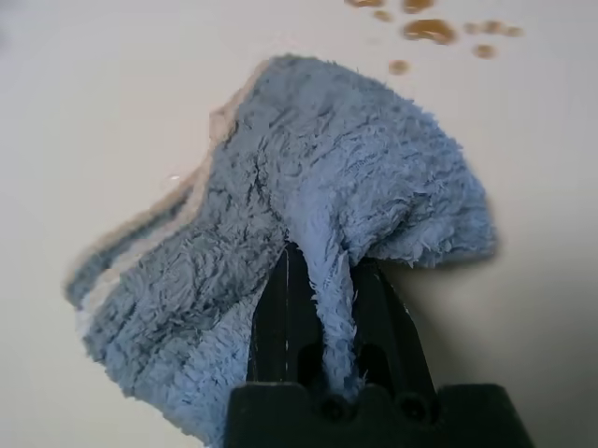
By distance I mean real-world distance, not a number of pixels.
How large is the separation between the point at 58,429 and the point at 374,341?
6.02 inches

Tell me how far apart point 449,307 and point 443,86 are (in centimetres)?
9.1

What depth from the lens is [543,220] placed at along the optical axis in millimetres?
127

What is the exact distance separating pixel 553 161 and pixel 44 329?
22.9 cm

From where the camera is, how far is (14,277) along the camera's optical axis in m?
0.19

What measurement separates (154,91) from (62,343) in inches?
5.41

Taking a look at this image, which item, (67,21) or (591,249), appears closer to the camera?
(591,249)

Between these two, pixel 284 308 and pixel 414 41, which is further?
pixel 414 41

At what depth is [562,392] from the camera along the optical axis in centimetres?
11.2

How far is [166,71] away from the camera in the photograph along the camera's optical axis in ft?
0.68

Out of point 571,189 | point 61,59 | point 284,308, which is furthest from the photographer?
point 61,59

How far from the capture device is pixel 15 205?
0.21 meters

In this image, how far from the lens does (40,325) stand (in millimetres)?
174

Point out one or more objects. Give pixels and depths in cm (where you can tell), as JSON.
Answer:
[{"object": "amber water", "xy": [431, 29]}, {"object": "blue rag", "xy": [308, 224], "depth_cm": 10.7}]

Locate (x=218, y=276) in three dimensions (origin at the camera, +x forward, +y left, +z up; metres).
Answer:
(0.121, 0.025, -0.018)

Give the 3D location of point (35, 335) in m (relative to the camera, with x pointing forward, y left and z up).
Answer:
(0.173, 0.124, -0.054)

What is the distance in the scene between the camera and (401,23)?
0.17 metres

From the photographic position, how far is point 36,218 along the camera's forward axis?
199 millimetres
